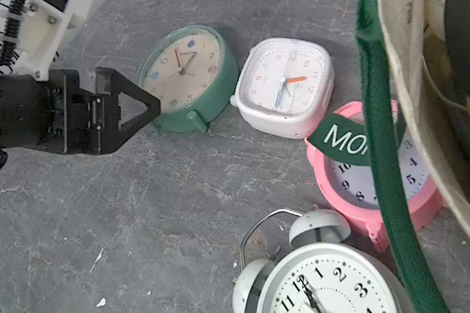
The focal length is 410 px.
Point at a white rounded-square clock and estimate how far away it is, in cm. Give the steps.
Position in the image: (285, 81)
Edges: (242, 70), (328, 102)
Size in the image = √((328 - 242)² + (102 - 70)²) = 92 px
Real size ≈ 9.7 cm
Depth = focal length · real size / size in the image = 410 · 9.7 / 92 = 43.2 cm
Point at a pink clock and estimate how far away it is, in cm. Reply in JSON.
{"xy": [347, 181], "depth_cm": 35.3}
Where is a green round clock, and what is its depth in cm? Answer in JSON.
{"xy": [190, 66], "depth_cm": 49.2}
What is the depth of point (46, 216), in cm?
50.8
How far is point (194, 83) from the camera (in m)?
0.47
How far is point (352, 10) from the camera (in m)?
0.48
